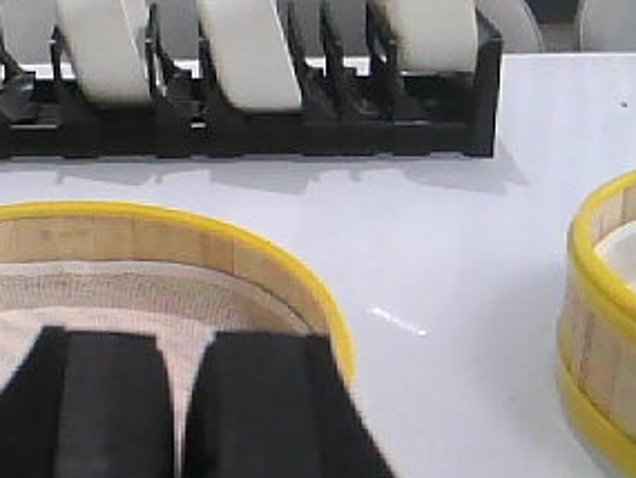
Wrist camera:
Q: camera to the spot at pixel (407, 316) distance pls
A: Around 534mm.
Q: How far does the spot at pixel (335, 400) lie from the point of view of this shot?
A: Maybe 103mm.
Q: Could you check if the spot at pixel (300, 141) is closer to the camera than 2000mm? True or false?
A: true
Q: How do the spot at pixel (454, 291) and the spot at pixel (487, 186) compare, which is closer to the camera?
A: The spot at pixel (454, 291) is closer to the camera.
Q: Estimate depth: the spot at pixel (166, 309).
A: That's 470mm.
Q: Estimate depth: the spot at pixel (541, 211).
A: It's 645mm away.
